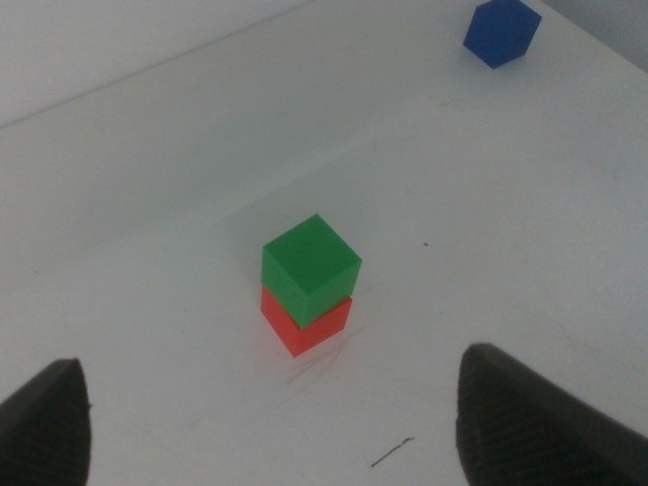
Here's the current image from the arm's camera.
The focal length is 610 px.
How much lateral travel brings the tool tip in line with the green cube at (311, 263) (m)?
Probably 0.031 meters to the right.
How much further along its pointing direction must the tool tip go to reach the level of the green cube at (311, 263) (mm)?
Roughly 276 millimeters.
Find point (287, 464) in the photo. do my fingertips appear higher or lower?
In the photo, the fingertips appear higher than point (287, 464).
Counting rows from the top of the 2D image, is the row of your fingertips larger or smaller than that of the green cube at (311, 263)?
The row number is larger for the fingertips.
